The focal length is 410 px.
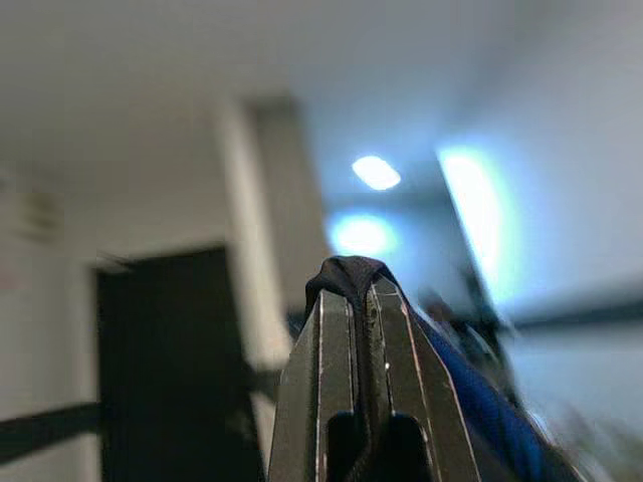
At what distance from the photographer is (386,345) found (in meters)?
0.075

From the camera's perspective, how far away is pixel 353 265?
100mm

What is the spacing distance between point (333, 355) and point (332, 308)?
1.3 cm

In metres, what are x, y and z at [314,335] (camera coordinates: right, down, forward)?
(-0.002, 0.018, 0.077)

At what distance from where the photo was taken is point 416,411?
0.065m

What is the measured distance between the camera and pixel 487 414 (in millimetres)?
99

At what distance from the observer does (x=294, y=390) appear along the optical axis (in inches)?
2.66

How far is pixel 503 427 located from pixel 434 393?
4.6 cm

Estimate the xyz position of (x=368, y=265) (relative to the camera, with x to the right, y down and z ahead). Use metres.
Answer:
(0.010, 0.006, 0.098)

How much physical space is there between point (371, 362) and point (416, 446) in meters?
0.016

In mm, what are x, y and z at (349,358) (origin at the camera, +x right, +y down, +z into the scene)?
(4, 21, 73)

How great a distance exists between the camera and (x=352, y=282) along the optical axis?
9.3cm

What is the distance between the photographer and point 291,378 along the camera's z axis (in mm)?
70

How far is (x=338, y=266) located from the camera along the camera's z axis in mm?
102

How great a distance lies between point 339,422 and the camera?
6.4 centimetres
